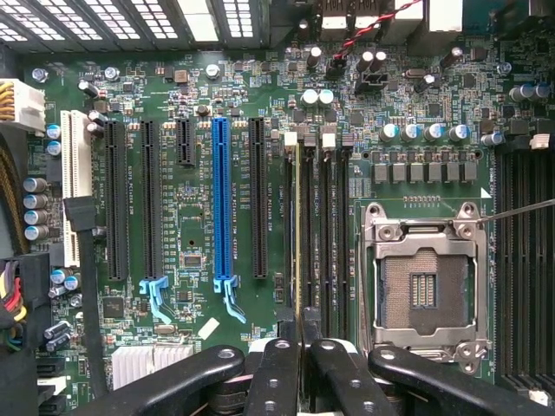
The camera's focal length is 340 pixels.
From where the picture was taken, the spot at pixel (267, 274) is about 0.196 meters away.
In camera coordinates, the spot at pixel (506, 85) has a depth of 0.201 meters.
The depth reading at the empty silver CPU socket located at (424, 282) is 0.199 meters.
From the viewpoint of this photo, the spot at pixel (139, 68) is 0.199 meters away.
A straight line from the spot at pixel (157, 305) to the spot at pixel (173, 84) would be 0.128 meters long.
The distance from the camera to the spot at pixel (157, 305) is 0.190 meters.
